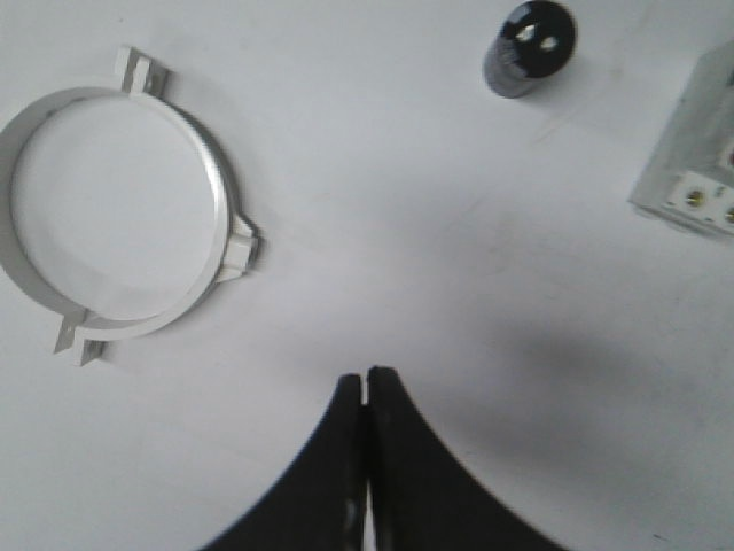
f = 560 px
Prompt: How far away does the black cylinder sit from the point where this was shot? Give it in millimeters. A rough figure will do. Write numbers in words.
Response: Two hundred thirty millimetres

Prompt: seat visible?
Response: No

